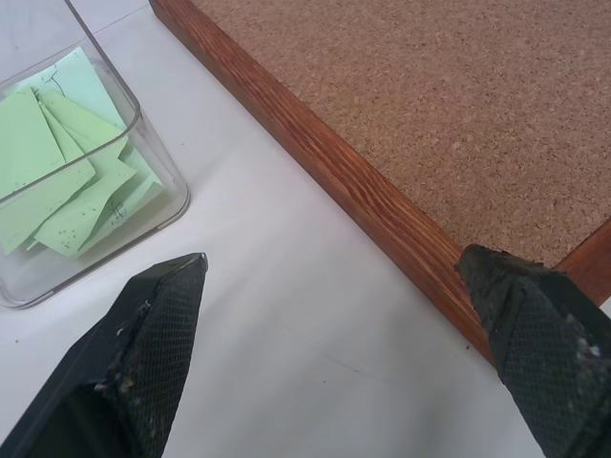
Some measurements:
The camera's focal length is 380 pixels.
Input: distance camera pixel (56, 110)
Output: roughly 8.4 inches
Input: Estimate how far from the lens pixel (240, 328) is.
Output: roughly 6.2 inches
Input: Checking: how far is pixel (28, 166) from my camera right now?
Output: roughly 7.5 inches
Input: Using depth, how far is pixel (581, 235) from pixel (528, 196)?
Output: roughly 1.0 inches
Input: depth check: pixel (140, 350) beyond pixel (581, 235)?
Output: no
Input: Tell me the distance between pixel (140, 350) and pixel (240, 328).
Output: roughly 3.8 inches
